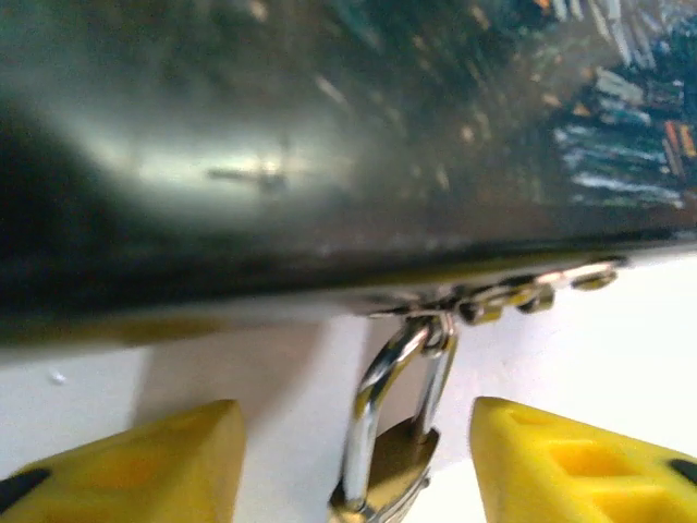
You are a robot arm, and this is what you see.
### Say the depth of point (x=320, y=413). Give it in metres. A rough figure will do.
0.11 m

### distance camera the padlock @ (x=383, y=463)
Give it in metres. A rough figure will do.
0.09 m

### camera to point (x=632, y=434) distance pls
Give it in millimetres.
191 mm

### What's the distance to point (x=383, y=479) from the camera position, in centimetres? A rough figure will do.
9 cm

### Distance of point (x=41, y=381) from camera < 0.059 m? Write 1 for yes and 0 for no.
0

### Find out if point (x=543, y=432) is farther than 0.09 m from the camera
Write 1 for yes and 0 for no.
0

